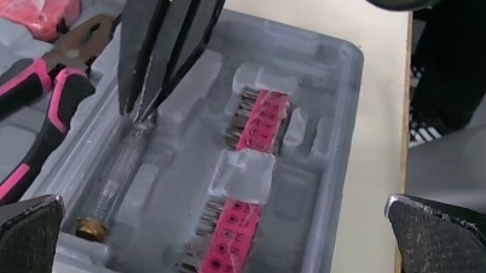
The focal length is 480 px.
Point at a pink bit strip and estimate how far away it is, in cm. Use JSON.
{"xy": [233, 234], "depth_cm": 20.7}
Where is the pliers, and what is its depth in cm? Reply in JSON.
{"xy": [58, 73], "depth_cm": 26.2}
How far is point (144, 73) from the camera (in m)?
0.199
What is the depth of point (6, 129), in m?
0.242
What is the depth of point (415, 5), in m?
0.188
